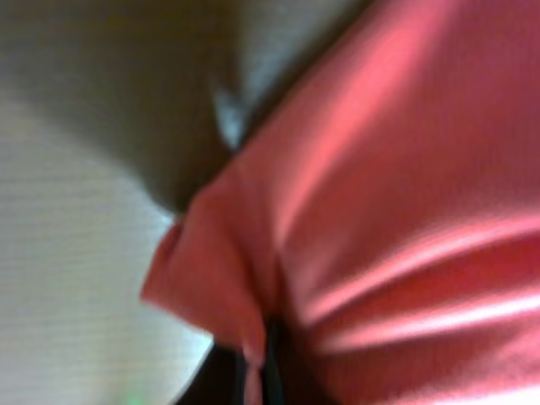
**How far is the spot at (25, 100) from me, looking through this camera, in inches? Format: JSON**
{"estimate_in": 2.7}

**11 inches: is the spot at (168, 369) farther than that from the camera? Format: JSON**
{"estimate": false}

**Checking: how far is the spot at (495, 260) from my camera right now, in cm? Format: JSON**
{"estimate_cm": 10.9}

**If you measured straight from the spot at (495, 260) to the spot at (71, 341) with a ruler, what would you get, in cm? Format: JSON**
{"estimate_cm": 14.1}

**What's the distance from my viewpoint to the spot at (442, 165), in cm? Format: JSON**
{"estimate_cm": 9.6}

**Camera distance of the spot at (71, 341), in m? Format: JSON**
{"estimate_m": 0.125}

